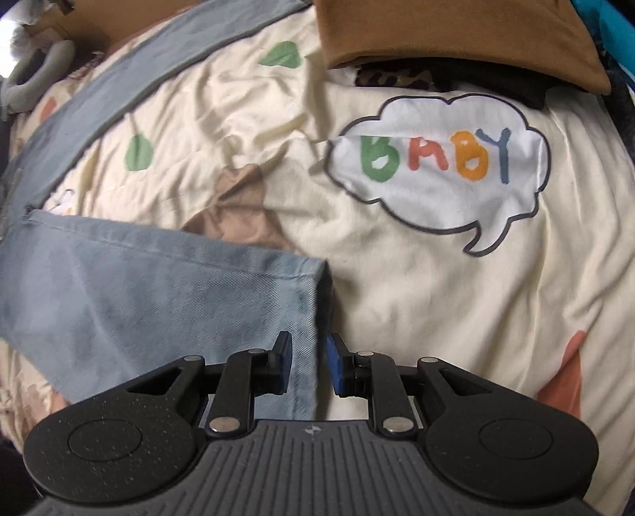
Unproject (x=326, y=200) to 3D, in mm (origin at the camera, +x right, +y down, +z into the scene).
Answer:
(7, -52, 212)

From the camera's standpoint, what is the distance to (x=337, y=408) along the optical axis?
0.617ft

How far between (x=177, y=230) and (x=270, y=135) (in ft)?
0.38

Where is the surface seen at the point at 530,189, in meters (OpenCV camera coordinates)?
(0.163, -0.063, 0.174)

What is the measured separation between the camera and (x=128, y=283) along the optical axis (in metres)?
0.24

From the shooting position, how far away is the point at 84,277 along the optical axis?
261mm

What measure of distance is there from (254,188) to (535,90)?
0.25 meters

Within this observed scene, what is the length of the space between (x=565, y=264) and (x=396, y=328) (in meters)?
0.14

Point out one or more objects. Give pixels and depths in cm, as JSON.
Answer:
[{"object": "trouser leg hem", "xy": [313, 301], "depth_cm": 19.2}, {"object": "speech bubble", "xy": [436, 170], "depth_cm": 18.9}]

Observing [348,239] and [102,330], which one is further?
[102,330]

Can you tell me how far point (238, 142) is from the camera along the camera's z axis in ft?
0.80

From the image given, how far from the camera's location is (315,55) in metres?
0.23

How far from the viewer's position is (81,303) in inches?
10.29

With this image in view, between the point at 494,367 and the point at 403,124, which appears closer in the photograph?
the point at 494,367

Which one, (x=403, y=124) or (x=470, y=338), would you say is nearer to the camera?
(x=470, y=338)

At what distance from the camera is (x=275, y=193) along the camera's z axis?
0.723 feet

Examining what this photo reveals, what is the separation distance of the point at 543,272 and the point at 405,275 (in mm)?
104

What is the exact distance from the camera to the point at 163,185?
0.26m
